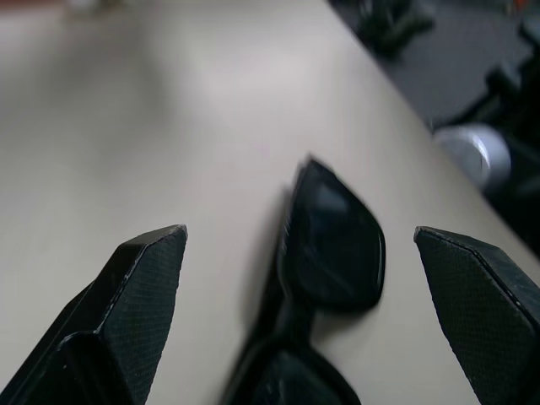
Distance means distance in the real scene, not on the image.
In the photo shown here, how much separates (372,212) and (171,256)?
0.333 feet

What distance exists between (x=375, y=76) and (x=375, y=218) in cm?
10.9

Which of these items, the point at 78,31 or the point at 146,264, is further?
the point at 78,31

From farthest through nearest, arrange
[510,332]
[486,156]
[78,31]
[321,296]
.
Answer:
[486,156]
[78,31]
[321,296]
[510,332]

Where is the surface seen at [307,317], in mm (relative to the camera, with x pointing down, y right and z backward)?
(43, 15, -127)

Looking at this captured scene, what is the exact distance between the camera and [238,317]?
125 millimetres

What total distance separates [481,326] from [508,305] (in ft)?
0.03

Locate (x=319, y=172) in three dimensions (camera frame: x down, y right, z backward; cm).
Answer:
(-1.6, 2.5, -15.9)

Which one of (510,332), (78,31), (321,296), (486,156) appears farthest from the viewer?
(486,156)

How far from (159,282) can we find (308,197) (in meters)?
0.09

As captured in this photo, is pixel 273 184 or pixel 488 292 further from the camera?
pixel 273 184

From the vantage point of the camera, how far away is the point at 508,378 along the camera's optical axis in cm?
6.1

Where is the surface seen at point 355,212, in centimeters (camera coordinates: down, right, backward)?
(0.3, 4.0, -15.2)

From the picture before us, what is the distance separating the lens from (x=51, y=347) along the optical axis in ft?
0.18

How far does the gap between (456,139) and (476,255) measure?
32.5 centimetres

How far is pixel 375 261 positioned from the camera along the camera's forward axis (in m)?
0.14

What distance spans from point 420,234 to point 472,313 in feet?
0.09

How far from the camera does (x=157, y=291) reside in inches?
3.12

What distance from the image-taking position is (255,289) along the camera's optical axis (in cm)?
13.1

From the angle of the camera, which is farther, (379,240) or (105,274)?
(379,240)

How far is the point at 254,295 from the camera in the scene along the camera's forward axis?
13.0cm

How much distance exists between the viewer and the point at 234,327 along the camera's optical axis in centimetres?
12.2

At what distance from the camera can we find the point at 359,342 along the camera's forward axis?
0.13 metres
